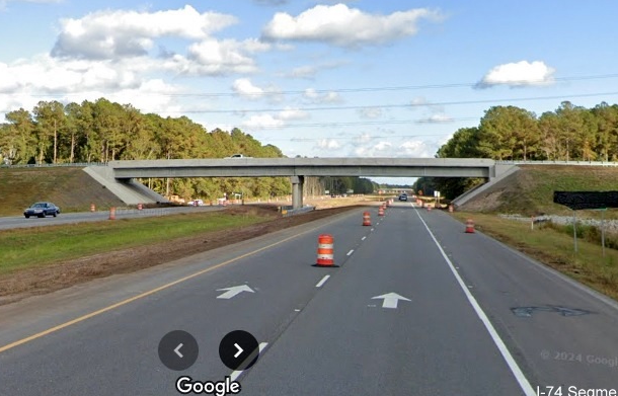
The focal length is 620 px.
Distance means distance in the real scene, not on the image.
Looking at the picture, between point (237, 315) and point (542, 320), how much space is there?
18.4ft

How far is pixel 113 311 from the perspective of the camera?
446 inches

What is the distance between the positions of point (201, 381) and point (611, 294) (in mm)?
12013

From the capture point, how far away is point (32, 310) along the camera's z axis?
452 inches

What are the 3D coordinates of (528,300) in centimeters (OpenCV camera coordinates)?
(494, 231, 1408)

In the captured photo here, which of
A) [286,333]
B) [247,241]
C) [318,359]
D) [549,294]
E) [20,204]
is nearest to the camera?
[318,359]

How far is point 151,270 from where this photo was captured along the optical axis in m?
18.6

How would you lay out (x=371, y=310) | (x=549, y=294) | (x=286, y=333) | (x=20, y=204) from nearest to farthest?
1. (x=286, y=333)
2. (x=371, y=310)
3. (x=549, y=294)
4. (x=20, y=204)

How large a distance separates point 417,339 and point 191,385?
4.02 m

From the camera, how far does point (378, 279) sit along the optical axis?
17159mm

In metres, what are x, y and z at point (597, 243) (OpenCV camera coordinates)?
(16.53, 2.61, 35.87)

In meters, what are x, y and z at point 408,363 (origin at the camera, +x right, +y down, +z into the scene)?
(1.29, 2.14, 8.05)

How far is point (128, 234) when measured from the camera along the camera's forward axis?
3793 centimetres

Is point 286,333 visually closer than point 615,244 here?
Yes

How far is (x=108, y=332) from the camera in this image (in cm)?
944

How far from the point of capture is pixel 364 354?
8430 mm

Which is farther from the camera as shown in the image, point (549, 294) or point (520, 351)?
point (549, 294)

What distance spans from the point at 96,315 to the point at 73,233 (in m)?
27.8

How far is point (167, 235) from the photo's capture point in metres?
37.8

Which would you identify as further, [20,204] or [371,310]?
[20,204]

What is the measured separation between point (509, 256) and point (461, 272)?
715cm

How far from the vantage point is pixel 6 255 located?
86.9 ft

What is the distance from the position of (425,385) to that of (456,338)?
9.22 feet
